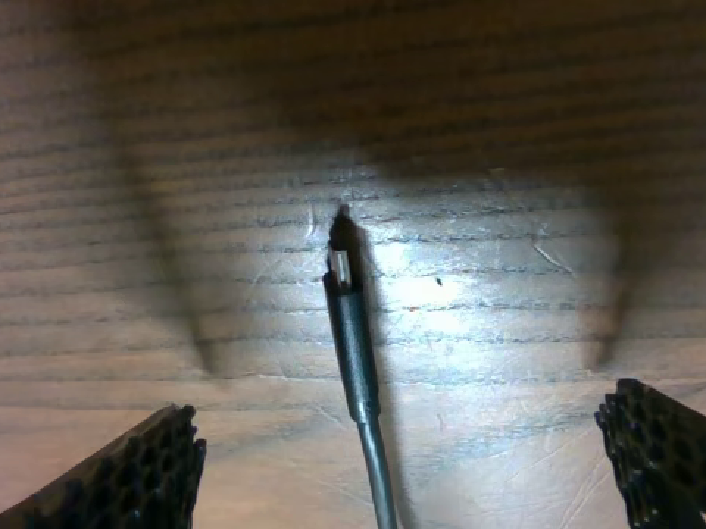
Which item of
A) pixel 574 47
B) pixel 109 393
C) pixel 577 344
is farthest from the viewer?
pixel 109 393

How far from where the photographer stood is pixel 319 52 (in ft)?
0.23

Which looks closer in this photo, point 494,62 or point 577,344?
point 494,62

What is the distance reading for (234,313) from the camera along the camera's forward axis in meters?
0.10

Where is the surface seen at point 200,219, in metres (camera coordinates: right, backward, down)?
(-0.027, -0.088, -0.008)

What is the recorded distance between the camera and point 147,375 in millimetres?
113

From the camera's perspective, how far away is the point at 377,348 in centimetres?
10.2

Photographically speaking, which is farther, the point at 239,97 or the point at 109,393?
the point at 109,393

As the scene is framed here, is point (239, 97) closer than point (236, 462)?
Yes

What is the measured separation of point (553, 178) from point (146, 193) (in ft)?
0.23

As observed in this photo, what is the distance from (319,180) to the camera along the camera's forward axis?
3.22 inches

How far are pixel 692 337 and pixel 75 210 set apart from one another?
0.403 ft

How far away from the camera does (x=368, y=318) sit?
0.320 ft

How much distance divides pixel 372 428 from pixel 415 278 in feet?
0.13

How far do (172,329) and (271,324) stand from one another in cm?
2.2

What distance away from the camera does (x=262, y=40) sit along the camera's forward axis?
0.07 meters

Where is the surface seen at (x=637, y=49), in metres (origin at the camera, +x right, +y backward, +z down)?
(0.041, -0.066, -0.031)

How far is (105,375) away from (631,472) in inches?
4.36

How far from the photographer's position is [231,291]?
0.10 metres

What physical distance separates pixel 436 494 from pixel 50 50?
0.13m

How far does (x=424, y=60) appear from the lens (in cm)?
7.0

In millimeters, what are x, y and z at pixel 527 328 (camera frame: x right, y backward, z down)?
(36, -96, 13)

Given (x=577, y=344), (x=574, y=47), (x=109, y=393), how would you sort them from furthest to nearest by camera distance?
(x=109, y=393) > (x=577, y=344) > (x=574, y=47)
